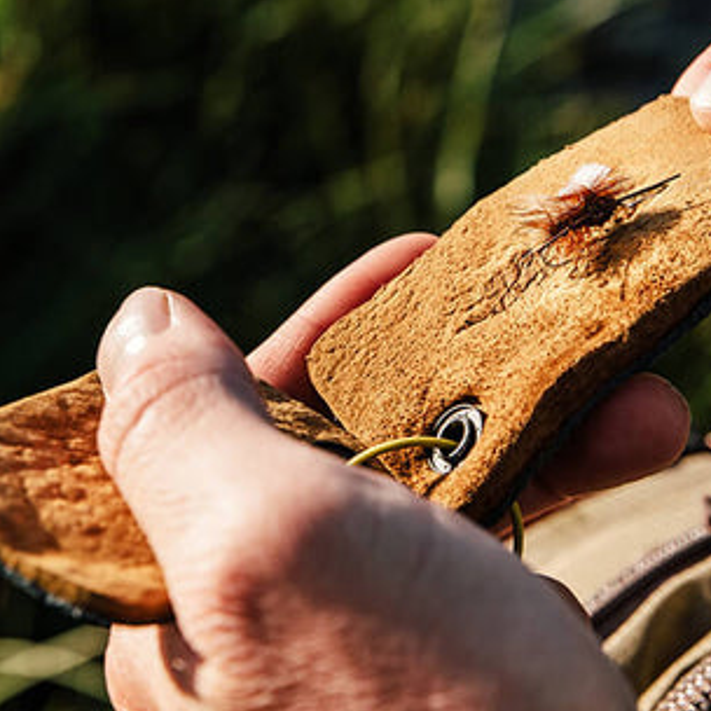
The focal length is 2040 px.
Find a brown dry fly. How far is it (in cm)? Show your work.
Position in the image: (574, 223)
Edge pixels: (501, 279), (677, 174)
Apparent span = √((677 - 501)² + (279 - 174)²) = 205 px
Actual span ≈ 2.8 cm
Distance from the camera = focal length · actual span / apparent span = 2040 · 2.8 / 205 = 27.9 cm
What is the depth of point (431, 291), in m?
0.282
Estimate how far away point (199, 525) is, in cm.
22.2
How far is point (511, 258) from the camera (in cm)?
28.0
